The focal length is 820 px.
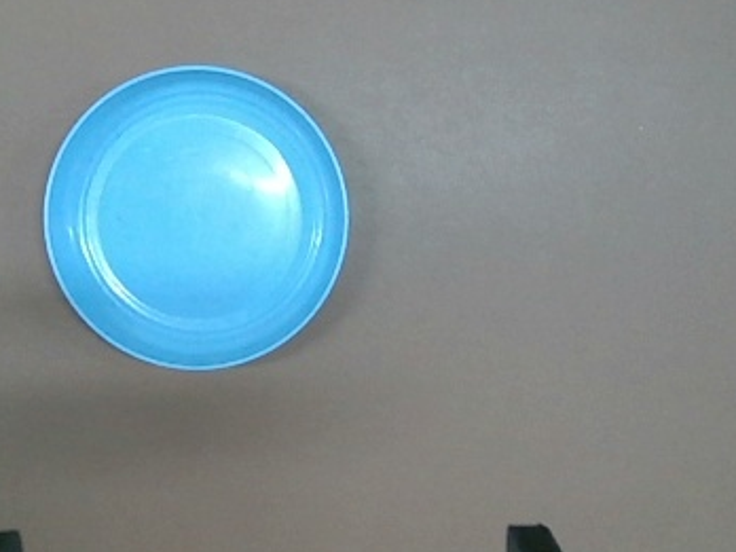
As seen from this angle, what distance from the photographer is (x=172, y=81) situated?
51.9cm

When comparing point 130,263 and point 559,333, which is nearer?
point 130,263

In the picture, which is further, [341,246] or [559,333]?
[559,333]

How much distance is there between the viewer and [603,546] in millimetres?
587

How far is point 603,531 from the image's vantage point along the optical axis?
0.586m

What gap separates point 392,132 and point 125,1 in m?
0.198

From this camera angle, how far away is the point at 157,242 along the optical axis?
537mm

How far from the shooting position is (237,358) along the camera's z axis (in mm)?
538

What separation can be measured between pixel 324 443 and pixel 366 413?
0.116 ft

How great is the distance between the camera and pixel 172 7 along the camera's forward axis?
533 millimetres

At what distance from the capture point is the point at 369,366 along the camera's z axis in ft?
1.847

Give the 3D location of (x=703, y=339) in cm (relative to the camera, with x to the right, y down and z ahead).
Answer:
(23.1, 4.3, 58.0)

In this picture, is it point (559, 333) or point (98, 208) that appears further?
point (559, 333)

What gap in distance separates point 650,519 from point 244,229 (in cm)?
34.7

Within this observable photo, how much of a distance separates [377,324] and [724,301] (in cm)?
24.1

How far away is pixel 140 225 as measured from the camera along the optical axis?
53.5cm

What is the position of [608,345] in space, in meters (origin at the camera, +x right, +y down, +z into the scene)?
(0.164, 0.048, 0.575)

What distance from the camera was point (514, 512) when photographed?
58.0 centimetres

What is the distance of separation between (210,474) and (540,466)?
22.7cm

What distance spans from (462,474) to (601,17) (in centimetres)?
32.6

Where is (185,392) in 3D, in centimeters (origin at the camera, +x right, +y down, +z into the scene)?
(-12.5, 7.9, 55.5)
